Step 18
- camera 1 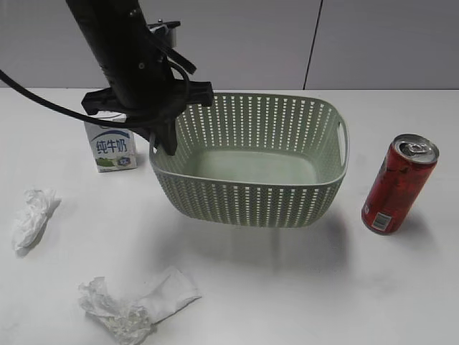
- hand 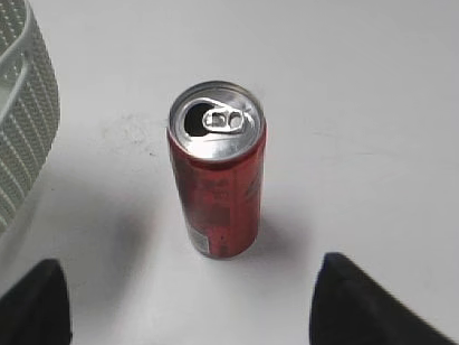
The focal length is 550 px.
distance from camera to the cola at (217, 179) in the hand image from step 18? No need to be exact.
Somewhere near 299 mm.
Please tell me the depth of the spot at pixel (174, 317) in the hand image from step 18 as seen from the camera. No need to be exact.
Its depth is about 377 mm.
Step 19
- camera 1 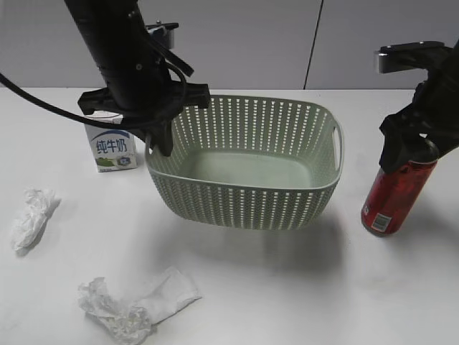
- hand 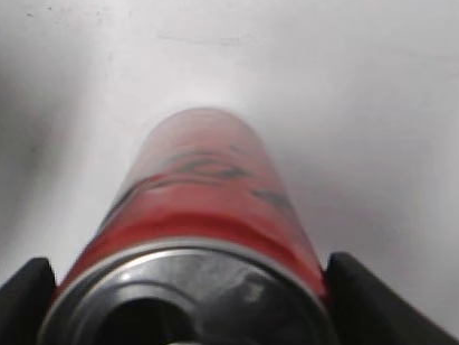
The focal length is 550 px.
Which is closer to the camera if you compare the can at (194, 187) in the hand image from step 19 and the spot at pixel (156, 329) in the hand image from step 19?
The closer one is the spot at pixel (156, 329) in the hand image from step 19.
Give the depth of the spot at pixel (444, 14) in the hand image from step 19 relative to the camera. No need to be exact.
The spot at pixel (444, 14) in the hand image from step 19 sits about 218 mm away.
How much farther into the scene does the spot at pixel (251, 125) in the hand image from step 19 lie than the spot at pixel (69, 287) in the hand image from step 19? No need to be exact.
by 137 mm
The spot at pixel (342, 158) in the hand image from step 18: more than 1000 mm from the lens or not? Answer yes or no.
no
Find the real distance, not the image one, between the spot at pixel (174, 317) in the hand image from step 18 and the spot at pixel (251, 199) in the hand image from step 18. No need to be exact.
The distance is about 106 mm.
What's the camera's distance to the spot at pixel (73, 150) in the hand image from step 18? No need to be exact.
453 mm or so.
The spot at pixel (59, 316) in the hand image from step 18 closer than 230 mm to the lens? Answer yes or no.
yes
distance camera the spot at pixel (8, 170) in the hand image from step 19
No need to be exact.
About 227 mm.
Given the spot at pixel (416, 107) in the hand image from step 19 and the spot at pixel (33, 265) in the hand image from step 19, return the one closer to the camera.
The spot at pixel (33, 265) in the hand image from step 19 is nearer the lens.
